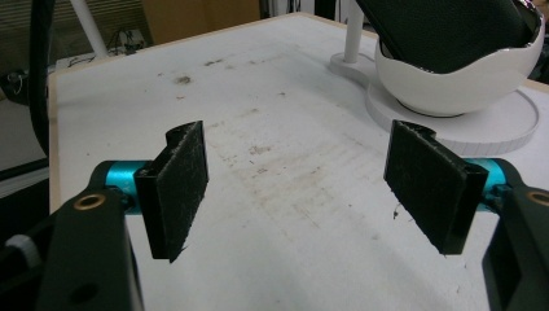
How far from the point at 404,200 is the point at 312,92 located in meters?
0.281

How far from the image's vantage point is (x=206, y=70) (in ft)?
1.437

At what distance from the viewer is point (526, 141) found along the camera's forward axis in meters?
0.260

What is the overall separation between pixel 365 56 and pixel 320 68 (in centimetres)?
6.8

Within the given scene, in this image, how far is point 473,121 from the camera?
0.274 metres

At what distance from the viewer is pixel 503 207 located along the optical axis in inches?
2.79

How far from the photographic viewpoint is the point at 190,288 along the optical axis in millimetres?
178

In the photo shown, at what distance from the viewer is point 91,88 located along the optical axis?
1.359ft

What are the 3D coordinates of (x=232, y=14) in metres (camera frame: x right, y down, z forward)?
(-0.248, -0.832, 1.664)

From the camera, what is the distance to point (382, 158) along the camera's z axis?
0.853ft

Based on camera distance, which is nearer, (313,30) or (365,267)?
(365,267)

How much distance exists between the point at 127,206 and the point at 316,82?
1.117 ft

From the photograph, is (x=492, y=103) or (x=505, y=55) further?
(x=492, y=103)

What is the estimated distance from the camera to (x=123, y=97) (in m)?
0.386

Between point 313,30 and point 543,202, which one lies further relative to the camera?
point 313,30

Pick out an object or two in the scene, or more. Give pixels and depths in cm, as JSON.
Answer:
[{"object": "bowl", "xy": [453, 80], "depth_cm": 23.2}]

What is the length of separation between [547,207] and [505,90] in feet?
0.755

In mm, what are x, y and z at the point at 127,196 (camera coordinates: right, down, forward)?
(-42, 12, 81)
